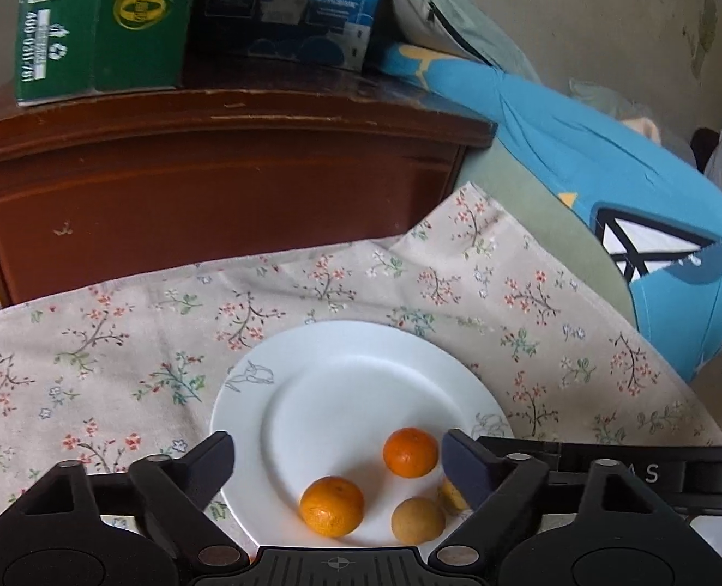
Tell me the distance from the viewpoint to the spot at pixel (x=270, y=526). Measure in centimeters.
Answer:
18.2 cm
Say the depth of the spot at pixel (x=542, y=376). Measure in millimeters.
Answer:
348 mm
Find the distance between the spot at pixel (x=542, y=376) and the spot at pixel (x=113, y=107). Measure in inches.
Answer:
15.9 in
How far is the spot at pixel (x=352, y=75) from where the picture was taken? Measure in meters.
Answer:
0.425 m
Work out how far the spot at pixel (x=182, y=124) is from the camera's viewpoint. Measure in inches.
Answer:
9.3 in
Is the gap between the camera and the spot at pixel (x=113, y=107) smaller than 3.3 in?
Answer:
no
